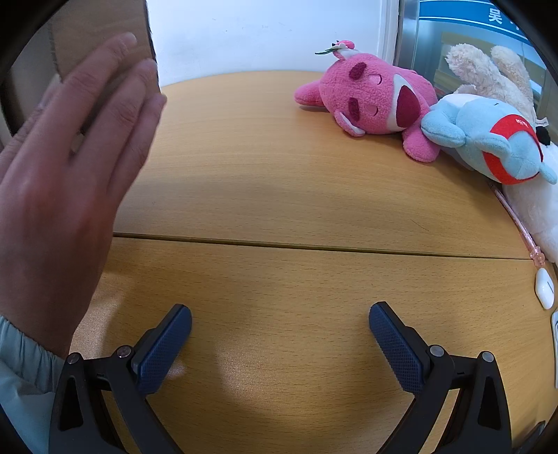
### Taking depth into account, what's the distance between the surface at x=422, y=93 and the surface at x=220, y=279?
381 millimeters

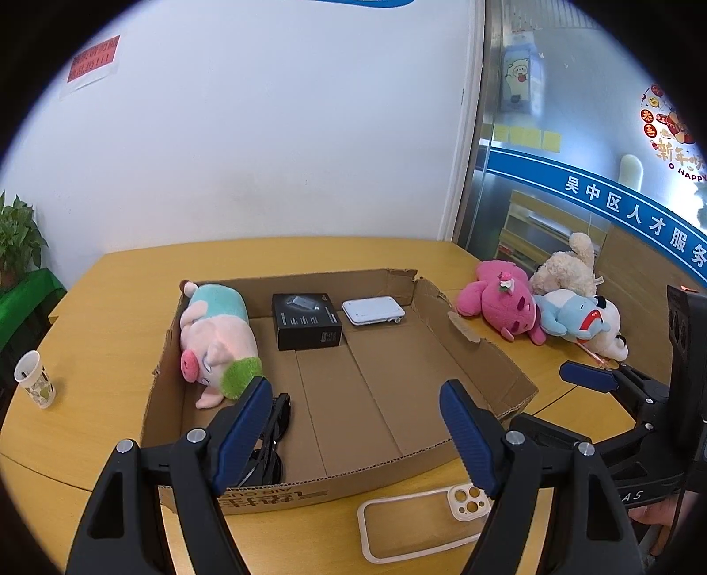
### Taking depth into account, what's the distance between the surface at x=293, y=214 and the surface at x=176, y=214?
390 millimeters

